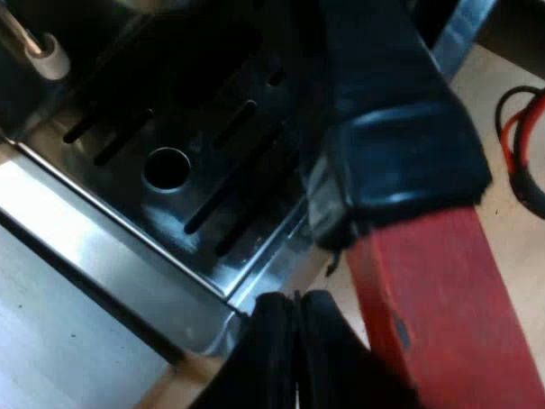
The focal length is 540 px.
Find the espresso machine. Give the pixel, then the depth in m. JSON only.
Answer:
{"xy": [90, 256], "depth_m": 0.214}

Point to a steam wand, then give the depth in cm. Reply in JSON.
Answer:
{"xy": [49, 58], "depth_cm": 20.2}

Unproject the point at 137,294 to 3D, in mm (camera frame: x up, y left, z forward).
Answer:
(-34, 52, 209)

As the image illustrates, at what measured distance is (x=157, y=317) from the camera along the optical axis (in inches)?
8.13

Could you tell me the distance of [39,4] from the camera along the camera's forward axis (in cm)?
19.1

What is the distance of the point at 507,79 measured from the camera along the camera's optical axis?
33.8 cm

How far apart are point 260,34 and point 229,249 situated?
0.11m

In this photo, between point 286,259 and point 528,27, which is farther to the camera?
point 528,27

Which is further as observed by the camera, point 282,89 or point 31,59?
point 282,89

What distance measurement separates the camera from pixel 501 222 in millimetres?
301

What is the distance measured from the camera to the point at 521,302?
285mm

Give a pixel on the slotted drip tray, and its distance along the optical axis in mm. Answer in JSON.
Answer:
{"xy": [118, 178], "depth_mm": 224}

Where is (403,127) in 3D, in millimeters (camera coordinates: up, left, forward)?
(12, -20, 84)

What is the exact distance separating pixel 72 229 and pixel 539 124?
0.27m

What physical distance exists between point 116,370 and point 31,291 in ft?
0.15

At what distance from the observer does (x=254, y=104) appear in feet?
0.80

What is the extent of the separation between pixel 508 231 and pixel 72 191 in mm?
224

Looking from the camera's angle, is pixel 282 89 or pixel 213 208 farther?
pixel 282 89

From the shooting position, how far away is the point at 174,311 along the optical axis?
0.682 ft

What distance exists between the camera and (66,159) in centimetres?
22.4
